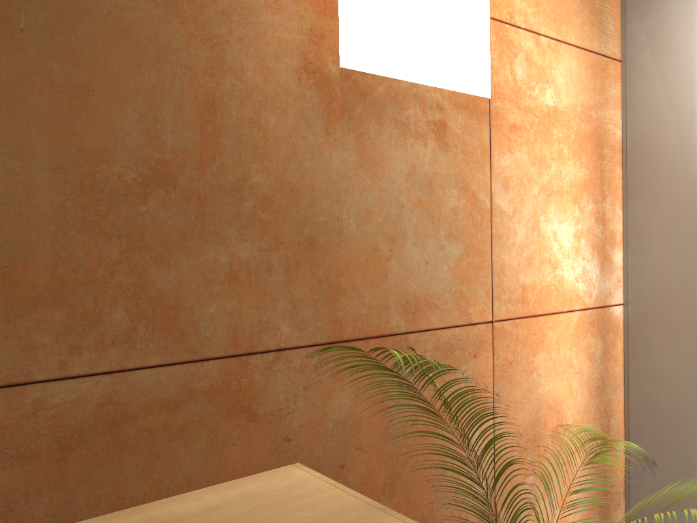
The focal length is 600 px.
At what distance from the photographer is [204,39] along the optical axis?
1342 millimetres

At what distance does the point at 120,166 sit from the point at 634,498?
7.54ft

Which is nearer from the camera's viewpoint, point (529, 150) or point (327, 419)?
point (327, 419)

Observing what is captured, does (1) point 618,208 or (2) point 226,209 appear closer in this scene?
(2) point 226,209

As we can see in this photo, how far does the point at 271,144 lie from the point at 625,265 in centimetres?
165

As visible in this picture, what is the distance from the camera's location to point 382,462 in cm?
166

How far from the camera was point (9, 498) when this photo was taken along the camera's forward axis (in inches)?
43.9

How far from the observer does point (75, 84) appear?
46.4 inches

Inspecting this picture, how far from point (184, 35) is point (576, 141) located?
59.1 inches

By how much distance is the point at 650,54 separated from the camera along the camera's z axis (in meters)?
2.32

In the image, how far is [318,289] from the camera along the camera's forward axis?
5.02ft

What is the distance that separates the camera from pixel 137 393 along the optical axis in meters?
1.25

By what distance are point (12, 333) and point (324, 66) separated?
3.09 feet

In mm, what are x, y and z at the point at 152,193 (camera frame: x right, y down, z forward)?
(-414, -143, 1273)

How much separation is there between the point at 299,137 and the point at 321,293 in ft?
1.29

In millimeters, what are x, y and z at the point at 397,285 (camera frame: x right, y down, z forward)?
(136, 68, 1692)

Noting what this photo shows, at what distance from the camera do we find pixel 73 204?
1.18 metres

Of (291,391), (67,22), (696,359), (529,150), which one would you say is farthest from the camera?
(696,359)

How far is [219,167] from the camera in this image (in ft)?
4.48

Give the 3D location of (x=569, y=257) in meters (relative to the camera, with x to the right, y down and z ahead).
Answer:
(0.80, -0.01, 2.20)

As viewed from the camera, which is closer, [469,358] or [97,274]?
[97,274]

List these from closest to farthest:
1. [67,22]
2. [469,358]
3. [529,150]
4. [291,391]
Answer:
[67,22]
[291,391]
[469,358]
[529,150]

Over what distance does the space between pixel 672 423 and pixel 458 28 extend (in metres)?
1.66
